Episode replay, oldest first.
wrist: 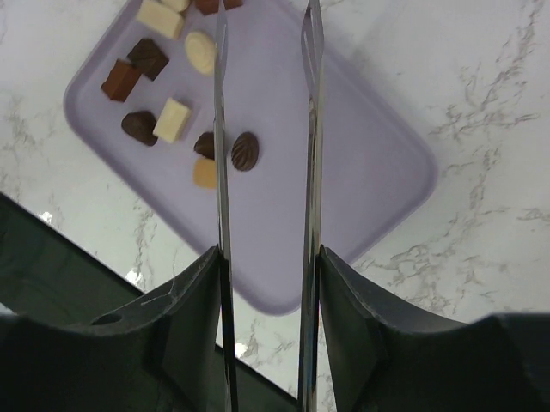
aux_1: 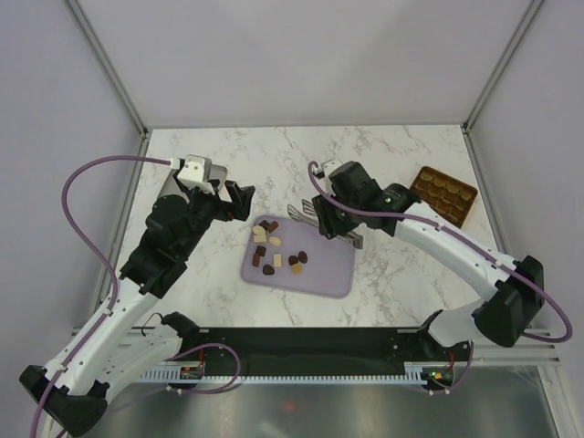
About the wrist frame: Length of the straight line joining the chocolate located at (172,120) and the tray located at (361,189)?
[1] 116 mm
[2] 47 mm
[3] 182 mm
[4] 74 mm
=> [3]
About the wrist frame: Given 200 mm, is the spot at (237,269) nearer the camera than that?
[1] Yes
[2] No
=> [2]
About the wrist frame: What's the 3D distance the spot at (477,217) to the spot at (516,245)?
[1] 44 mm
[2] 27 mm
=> [1]
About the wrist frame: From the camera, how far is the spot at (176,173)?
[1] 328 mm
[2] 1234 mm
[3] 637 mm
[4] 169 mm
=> [1]
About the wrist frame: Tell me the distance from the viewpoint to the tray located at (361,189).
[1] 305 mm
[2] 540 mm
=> [1]
